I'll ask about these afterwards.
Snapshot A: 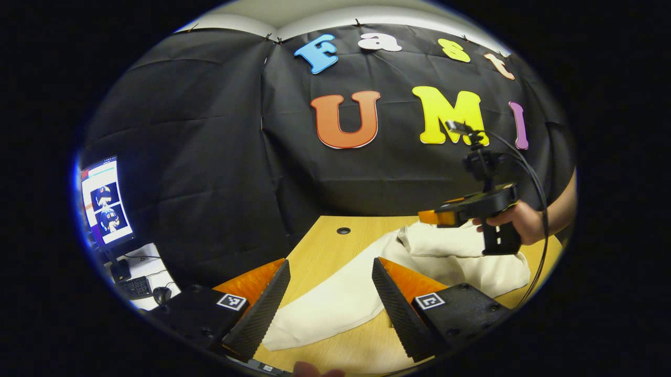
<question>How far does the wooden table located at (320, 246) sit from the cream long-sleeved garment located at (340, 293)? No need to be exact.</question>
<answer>About 23 centimetres.</answer>
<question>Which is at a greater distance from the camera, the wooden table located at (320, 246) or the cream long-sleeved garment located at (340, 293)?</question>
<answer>The wooden table.</answer>
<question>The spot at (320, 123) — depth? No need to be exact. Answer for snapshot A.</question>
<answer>About 68 centimetres.</answer>
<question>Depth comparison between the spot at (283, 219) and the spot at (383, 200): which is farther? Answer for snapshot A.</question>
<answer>The spot at (283, 219).</answer>
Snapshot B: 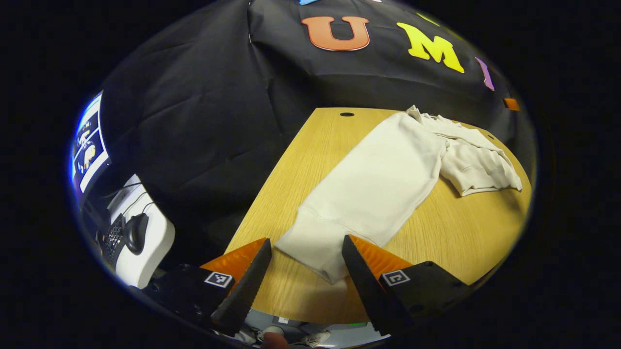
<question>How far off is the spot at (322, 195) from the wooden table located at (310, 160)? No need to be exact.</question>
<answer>About 10 centimetres.</answer>
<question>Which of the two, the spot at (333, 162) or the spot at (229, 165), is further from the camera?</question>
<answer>The spot at (229, 165).</answer>
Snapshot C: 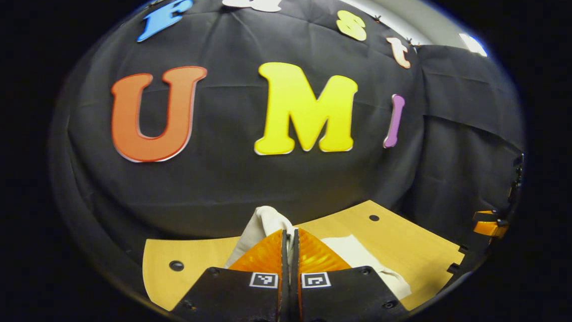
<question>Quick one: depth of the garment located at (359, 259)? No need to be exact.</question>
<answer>About 39 centimetres.</answer>
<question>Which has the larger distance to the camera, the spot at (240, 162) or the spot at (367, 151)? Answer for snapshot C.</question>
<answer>The spot at (367, 151).</answer>
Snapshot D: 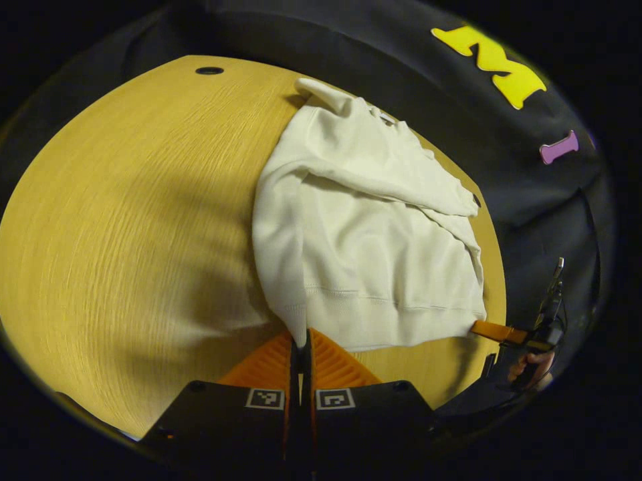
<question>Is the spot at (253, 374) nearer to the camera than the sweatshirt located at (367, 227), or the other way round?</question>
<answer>The spot at (253, 374).</answer>
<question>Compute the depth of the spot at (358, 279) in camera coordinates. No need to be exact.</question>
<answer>About 19 centimetres.</answer>
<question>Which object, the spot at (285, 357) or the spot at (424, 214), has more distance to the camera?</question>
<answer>The spot at (424, 214).</answer>
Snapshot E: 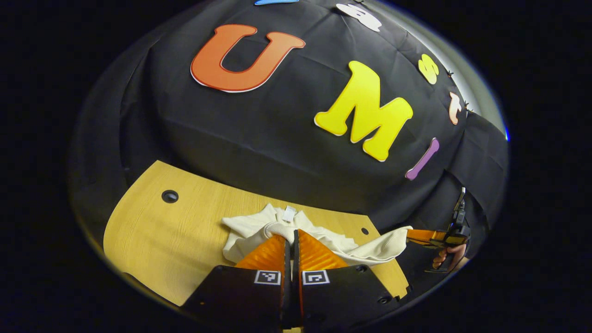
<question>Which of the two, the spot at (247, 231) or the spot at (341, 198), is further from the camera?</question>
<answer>The spot at (341, 198).</answer>
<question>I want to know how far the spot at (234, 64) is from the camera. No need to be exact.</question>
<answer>About 29 centimetres.</answer>
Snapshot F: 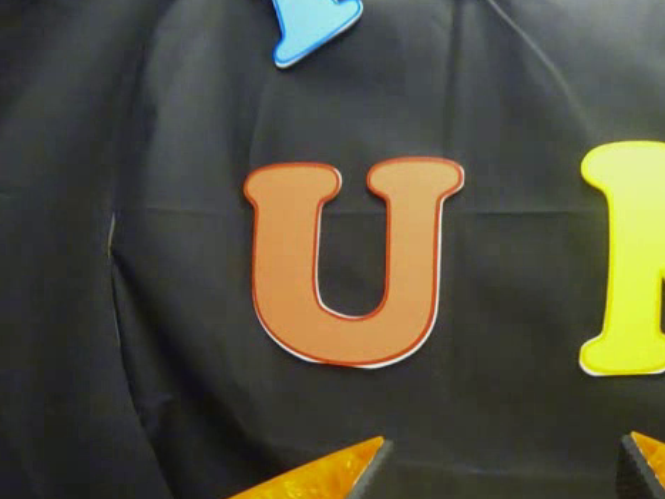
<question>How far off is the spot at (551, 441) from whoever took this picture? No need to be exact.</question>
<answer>About 44 centimetres.</answer>
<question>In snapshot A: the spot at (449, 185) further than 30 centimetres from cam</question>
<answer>Yes.</answer>
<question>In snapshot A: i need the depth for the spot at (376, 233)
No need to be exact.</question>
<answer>About 56 centimetres.</answer>
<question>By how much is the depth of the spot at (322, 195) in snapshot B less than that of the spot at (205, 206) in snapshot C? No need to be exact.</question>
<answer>24 centimetres.</answer>
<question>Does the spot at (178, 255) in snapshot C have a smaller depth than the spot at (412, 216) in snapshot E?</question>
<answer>Yes.</answer>
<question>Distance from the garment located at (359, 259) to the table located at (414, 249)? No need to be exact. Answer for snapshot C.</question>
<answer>About 26 centimetres.</answer>
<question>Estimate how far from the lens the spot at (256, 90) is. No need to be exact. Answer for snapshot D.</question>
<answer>About 26 centimetres.</answer>
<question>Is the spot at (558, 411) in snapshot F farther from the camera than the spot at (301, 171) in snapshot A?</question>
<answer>No.</answer>
